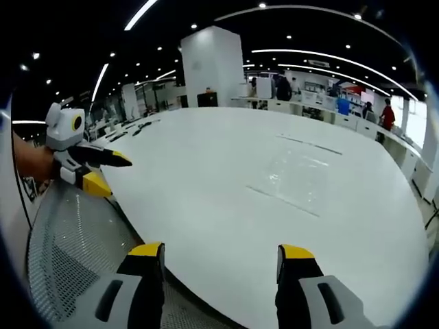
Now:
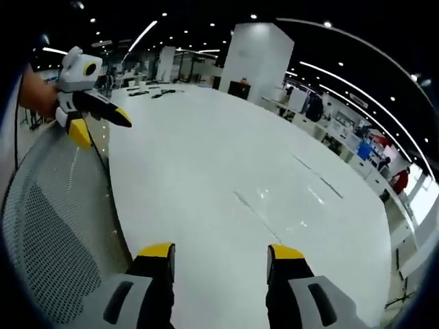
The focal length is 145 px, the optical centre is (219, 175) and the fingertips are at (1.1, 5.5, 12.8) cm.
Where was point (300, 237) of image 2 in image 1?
[320, 201]
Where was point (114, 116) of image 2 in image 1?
[114, 160]
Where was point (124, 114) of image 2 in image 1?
[121, 155]
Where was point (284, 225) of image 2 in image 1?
[304, 197]
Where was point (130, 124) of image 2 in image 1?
[130, 162]
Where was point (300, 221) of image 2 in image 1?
[314, 187]
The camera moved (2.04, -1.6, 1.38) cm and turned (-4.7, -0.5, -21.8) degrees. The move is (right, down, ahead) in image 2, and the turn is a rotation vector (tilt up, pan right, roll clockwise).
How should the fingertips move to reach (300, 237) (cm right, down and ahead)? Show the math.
Same point in image 1: (320, 201)
Lens distortion: large, but it mostly cancels out here
Corrected for the turn = (320, 201) rotated by (4.7, 0.5, 21.8) degrees = (305, 224)
Disparity in y = 224 - 237 = -13 px
Pixels from centre = 224 - 175 = 49 px
Depth = (focal length · move down - pixels from centre · move ahead) / disparity = (145 · (-1.6) - 49 · 1.38) / (-13) = (-232 - 67.62) / (-13) = -299.62 / (-13) = 23.0 cm
Right of the camera ≈ 15.5 cm
Down from the camera ≈ 11.9 cm
Offset = (right, down, depth) - fingertips = (15.5, 11.9, 23.0) - (1.1, 5.5, 12.8) = (14.4, 6.4, 10.2) cm
If I closed now, would that point be between the fingertips? no
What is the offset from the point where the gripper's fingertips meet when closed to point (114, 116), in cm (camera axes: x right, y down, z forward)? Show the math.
Same point in image 1: (114, 160)
Lens distortion: too large to triangulate
Depth ≈ 19.6 cm
Right of the camera ≈ -19.0 cm
Down from the camera ≈ -10.7 cm
Offset = (right, down, depth) - fingertips = (-19.0, -10.7, 19.6) - (1.1, 5.5, 12.8) = (-20.1, -16.2, 6.8) cm
If I closed now, would that point be between the fingertips? no
